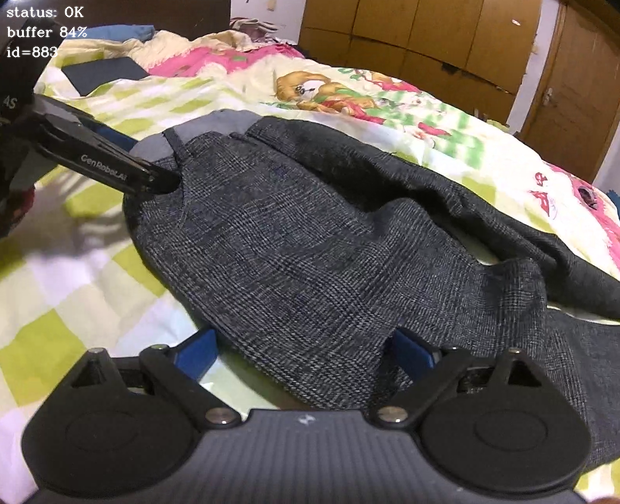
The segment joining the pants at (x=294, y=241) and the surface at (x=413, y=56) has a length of two hundred one centimetres.
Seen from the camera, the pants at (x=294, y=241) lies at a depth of twenty centimetres.
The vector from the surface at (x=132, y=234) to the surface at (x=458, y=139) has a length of sixty-five centimetres.
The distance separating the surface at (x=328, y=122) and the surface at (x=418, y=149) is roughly fifteen centimetres.
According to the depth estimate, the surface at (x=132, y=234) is eighteen centimetres from the camera.
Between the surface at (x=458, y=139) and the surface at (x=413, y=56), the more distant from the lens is the surface at (x=413, y=56).
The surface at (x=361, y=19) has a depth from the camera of one hundred fifty-four centimetres.
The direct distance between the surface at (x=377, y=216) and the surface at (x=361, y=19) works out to two hundred ten centimetres.
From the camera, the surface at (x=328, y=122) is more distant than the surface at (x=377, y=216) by twenty-one centimetres.
